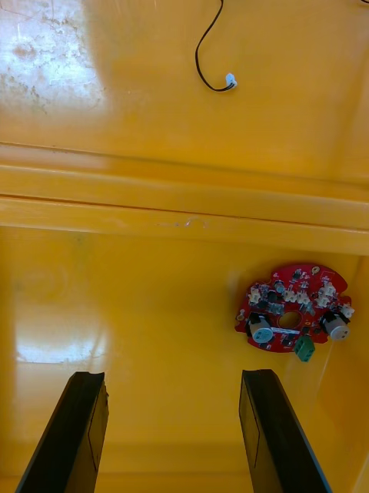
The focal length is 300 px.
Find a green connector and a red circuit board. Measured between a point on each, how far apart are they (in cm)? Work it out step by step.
Green connector: pixel (304, 348), depth ≈ 25.6 cm
Red circuit board: pixel (313, 285), depth ≈ 23.6 cm
Difference in the image plane ≈ 5.7 cm
Depth difference = 25.6 − 23.6 = 2.0 cm
Total distance = √(difference in the image plane² + depth difference²) = √(5.7² + 2.0²) = 6.0 cm
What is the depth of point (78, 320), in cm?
24.4
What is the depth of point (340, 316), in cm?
24.8
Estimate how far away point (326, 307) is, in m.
0.247
